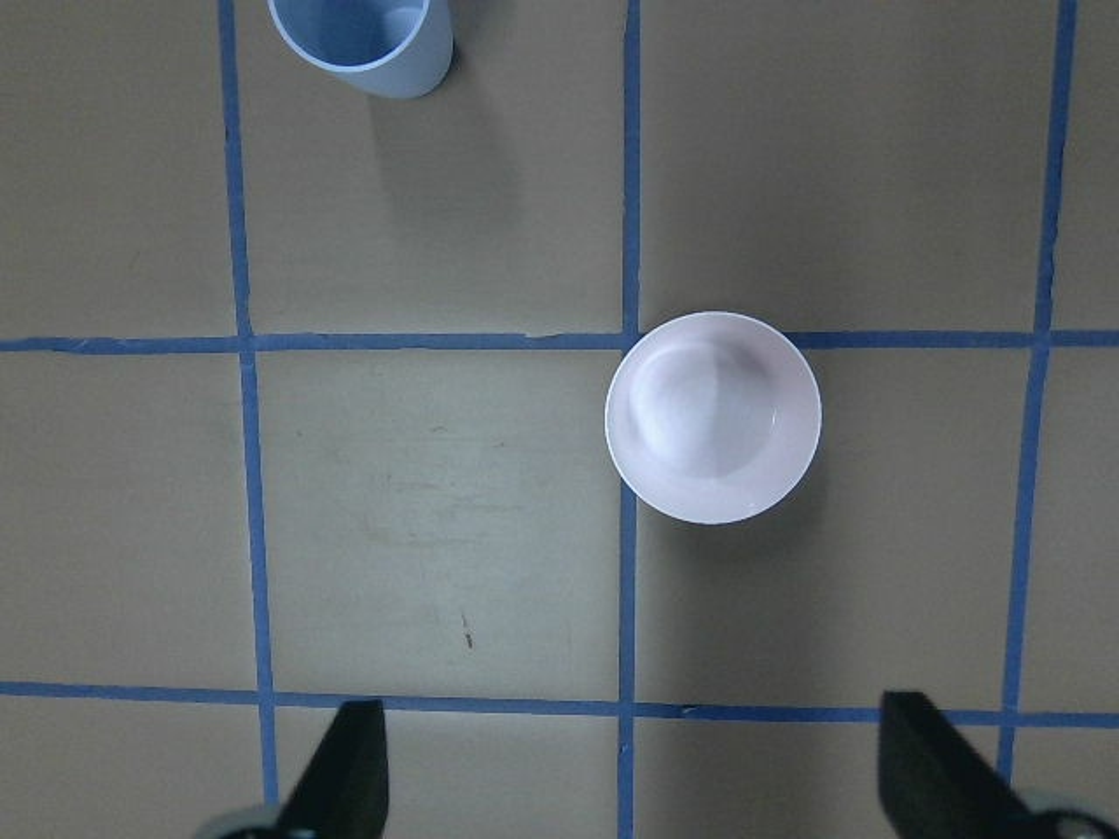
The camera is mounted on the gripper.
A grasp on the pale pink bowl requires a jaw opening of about 0.12 m.
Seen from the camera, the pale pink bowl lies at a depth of 0.49 m.
